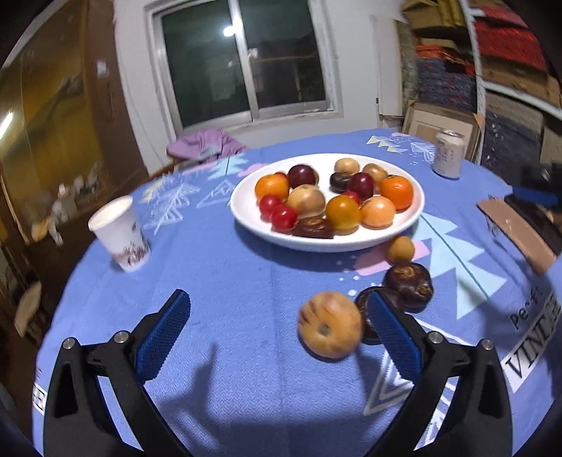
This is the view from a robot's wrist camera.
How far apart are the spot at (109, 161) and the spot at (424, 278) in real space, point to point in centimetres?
126.3 centimeters

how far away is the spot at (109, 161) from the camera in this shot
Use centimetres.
82.0 centimeters

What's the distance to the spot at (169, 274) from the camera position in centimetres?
22.9 centimeters

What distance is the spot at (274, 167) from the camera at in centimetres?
35.6 centimeters

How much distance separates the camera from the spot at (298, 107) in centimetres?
130.8 centimeters

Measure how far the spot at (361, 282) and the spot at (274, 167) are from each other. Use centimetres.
24.6 centimeters

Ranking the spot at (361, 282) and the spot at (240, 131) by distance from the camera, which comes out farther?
the spot at (240, 131)

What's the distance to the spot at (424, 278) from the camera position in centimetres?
14.4 centimeters

